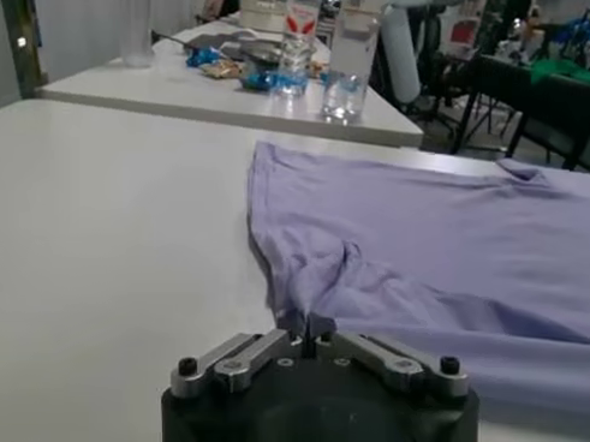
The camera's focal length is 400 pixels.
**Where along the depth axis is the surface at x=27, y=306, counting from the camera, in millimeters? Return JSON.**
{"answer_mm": 204}

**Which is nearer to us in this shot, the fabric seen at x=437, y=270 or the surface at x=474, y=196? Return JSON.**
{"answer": "fabric seen at x=437, y=270"}

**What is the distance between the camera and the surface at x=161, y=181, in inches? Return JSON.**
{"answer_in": 14.0}

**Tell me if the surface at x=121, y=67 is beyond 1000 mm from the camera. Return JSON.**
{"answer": false}

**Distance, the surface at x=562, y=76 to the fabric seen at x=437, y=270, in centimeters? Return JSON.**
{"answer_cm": 241.9}

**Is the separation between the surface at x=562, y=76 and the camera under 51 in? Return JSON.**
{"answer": false}

